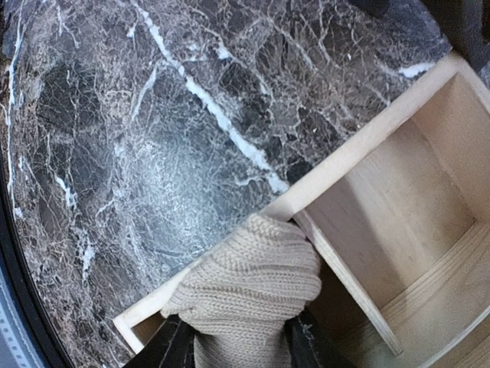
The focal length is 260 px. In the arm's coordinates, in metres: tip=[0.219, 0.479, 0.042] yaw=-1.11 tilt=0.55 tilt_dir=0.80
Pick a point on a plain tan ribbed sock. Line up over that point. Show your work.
Plain tan ribbed sock: pixel (256, 280)
Where the gripper would land: (238, 317)
Gap right in the image ~ 0.009 m
Gap up in the image ~ 0.023 m
Image right, in the arm's axes = (cos(yaw), sin(yaw)) = (cos(-1.11), sin(-1.11)) = (0.445, -0.896)
Image up, in the arm's axes = (-sin(yaw), cos(yaw)) = (0.896, 0.445)
Move = gap right * image right + gap up * image up = 0.009 * (0.445, -0.896) + 0.023 * (0.896, 0.445) = (0.025, 0.002) m
Target = tip + move = (0.219, 0.479) + (0.025, 0.002) = (0.244, 0.481) m
Distance to move = sqrt(0.025**2 + 0.002**2) = 0.025 m
Lined up to begin with (within 0.02 m)? 0.025 >= 0.02, so no
